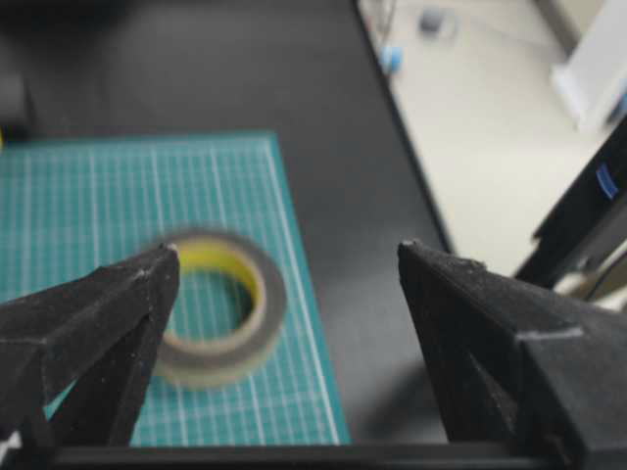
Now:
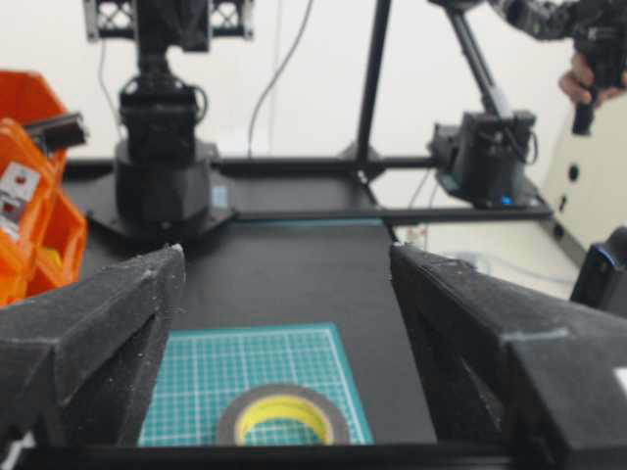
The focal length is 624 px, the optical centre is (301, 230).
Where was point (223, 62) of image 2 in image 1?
out of view
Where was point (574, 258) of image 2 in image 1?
[548, 18]
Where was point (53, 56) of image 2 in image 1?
out of view
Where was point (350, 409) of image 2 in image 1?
[290, 261]
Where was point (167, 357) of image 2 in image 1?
[56, 188]
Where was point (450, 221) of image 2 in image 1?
out of view
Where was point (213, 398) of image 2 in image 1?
[117, 243]
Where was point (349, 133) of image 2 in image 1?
out of view
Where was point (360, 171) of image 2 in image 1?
out of view
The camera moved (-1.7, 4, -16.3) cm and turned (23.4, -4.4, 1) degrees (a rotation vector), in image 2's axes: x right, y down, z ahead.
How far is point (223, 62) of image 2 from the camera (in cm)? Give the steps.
Match in image 1: out of view, so can't triangulate
Estimated depth ≈ 170.1 cm
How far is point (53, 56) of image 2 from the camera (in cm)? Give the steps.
Match in image 1: out of view, so can't triangulate
Estimated depth ≈ 160.2 cm
